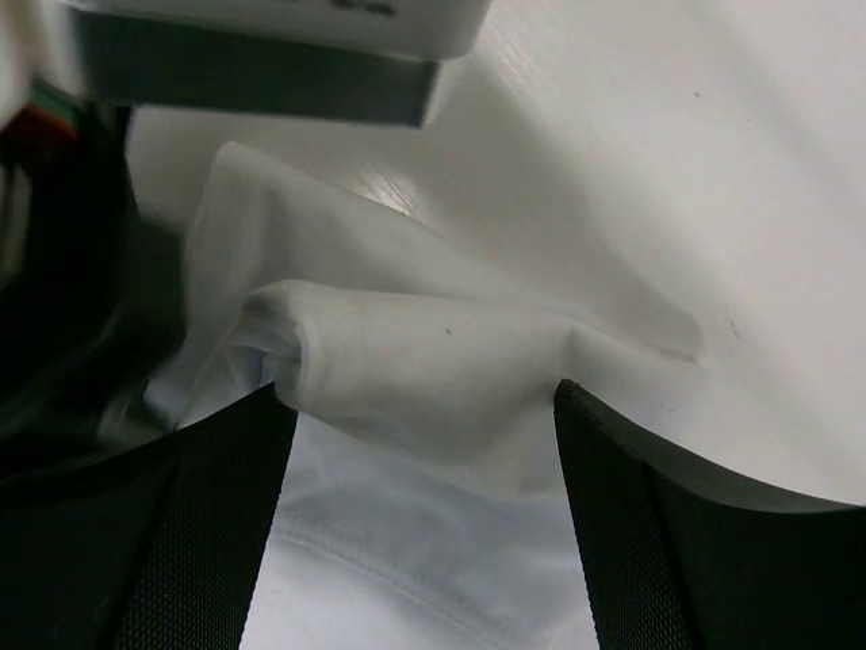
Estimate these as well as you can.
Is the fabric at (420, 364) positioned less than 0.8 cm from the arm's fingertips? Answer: No
